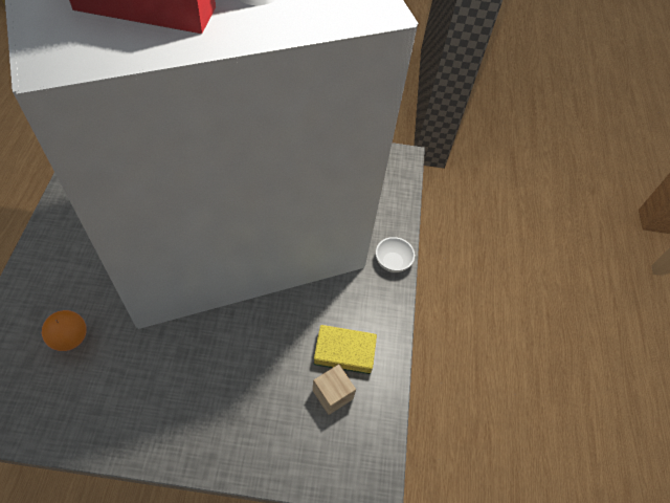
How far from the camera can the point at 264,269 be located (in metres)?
1.069

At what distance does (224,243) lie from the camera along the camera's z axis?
956mm

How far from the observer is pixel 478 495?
5.789 ft

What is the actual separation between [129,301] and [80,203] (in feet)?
0.919

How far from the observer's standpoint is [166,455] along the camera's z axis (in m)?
0.972

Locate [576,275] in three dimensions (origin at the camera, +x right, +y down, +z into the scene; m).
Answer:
(0.937, 0.091, 2.226)

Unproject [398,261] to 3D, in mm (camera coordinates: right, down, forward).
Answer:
(134, 21, 1209)

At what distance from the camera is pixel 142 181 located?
0.773 m

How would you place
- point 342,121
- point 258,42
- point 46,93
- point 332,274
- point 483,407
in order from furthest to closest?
point 483,407 > point 332,274 > point 342,121 > point 258,42 > point 46,93

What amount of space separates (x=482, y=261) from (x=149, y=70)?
179.1 centimetres

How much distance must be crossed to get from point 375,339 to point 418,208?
35.7 centimetres

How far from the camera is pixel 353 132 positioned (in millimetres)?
835

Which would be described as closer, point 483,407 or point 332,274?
point 332,274

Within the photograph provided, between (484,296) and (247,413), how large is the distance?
1340 mm

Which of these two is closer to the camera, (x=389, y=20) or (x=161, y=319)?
(x=389, y=20)

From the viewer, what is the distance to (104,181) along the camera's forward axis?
0.749m

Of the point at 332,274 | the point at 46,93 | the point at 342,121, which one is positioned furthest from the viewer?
the point at 332,274

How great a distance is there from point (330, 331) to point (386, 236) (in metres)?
0.275

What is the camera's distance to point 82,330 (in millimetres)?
1036

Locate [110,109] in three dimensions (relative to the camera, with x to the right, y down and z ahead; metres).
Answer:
(-0.258, -0.163, 0.659)

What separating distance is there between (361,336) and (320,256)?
0.171 m

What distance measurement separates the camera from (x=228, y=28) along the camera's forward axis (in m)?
0.684
